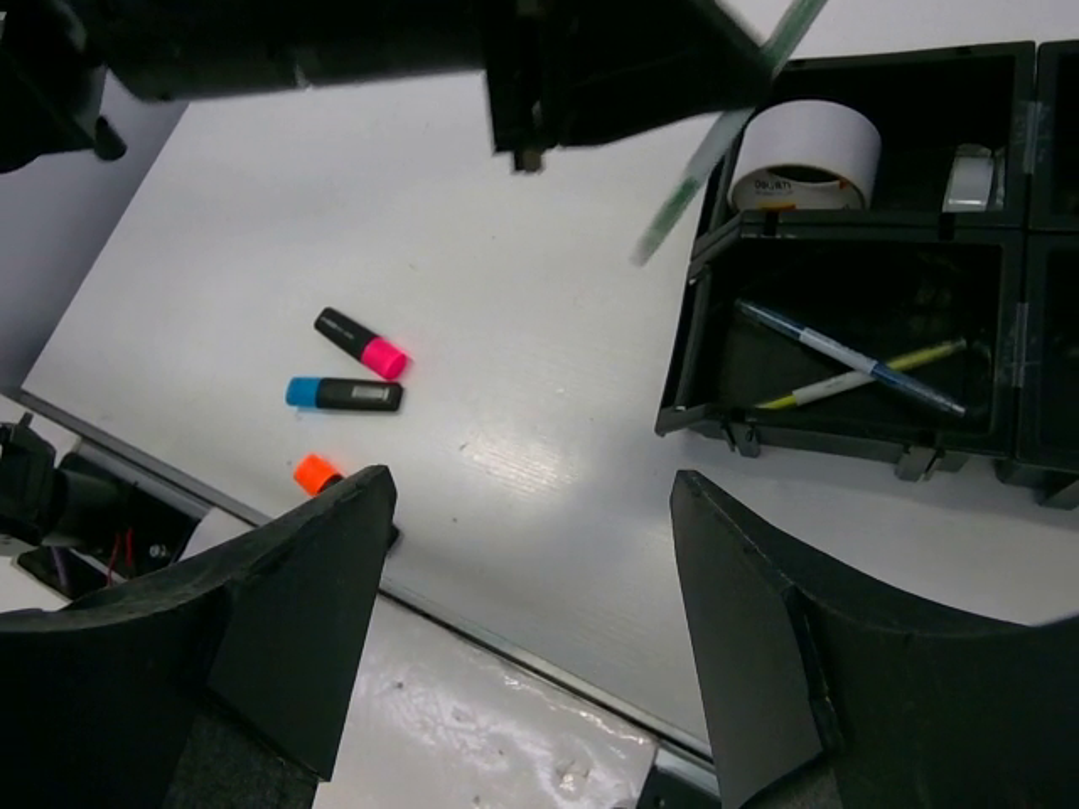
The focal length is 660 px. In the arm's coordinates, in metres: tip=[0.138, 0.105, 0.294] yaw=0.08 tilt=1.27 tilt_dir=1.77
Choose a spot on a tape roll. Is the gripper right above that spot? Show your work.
Tape roll: pixel (811, 152)
Where the gripper would land: (720, 594)
Offset right in the image ≈ 0.086 m
Offset up in the image ≈ 0.235 m
Image right, in the arm's axes = (cos(yaw), sin(yaw)) = (cos(0.08), sin(0.08)) = (0.997, 0.080)
Image up, in the arm's axes = (-sin(yaw), cos(yaw)) = (-0.080, 0.997)
Move = offset right × image right + offset up × image up = 0.086 × (0.997, 0.080) + 0.235 × (-0.080, 0.997) = (0.067, 0.241) m
New position = tip + move = (0.138, 0.105) + (0.067, 0.241) = (0.205, 0.346) m
Distance to move = √(0.067² + 0.241²) = 0.250 m
Lined up (within 0.02 m)? 0.250 ≥ 0.02, so no
